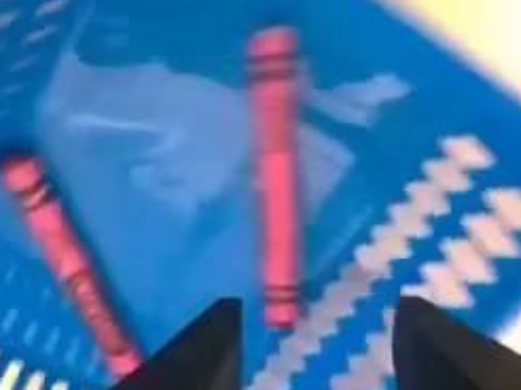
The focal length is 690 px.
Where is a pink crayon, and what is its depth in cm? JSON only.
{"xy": [272, 49], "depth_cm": 15.4}
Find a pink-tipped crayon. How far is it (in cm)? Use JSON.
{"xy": [26, 185], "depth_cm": 17.0}
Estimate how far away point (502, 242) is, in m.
0.14
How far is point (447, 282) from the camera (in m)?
0.15
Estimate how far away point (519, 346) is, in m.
0.20
